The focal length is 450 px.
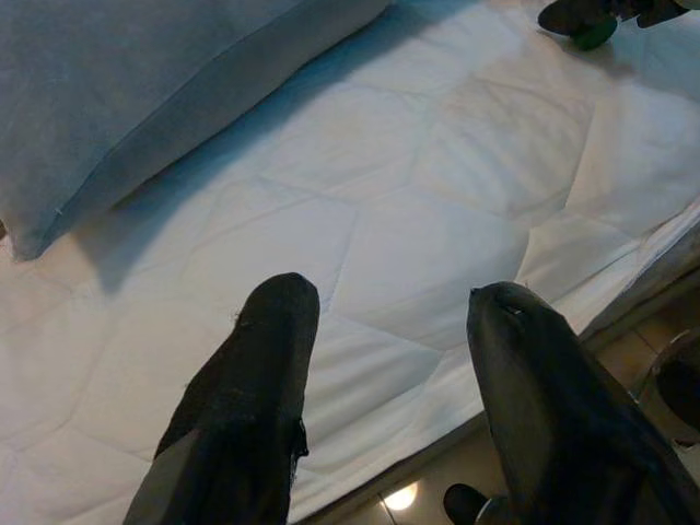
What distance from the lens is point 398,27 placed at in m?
0.41

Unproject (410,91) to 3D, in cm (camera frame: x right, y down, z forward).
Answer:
(4.8, -14.5, 37.9)

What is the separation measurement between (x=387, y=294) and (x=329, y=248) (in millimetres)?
55

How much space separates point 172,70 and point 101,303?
182mm

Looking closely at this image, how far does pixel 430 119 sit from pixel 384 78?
6.2 cm

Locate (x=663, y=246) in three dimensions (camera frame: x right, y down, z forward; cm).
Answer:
(24.7, -1.2, 35.4)

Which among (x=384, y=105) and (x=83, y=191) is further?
(x=384, y=105)

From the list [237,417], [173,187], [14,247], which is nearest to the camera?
[237,417]

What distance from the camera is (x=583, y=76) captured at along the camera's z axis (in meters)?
0.36

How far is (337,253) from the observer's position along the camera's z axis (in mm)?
333

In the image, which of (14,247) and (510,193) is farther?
(510,193)

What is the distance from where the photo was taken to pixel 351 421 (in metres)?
0.33

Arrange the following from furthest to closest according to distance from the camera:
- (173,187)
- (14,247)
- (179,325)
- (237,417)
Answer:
(173,187) → (179,325) → (14,247) → (237,417)

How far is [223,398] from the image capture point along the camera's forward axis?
6.4 centimetres

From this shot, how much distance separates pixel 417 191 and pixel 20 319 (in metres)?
0.33

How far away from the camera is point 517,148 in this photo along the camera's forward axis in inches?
13.76

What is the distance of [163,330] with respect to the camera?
1.069 feet

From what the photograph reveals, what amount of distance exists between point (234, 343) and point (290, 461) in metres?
0.02

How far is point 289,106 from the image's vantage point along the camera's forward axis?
0.39 metres

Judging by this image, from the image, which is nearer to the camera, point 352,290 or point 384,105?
point 352,290

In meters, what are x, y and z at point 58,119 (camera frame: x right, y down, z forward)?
(-0.175, -0.084, 0.261)

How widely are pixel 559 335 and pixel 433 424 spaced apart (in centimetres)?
29.1

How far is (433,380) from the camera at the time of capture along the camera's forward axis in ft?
1.12
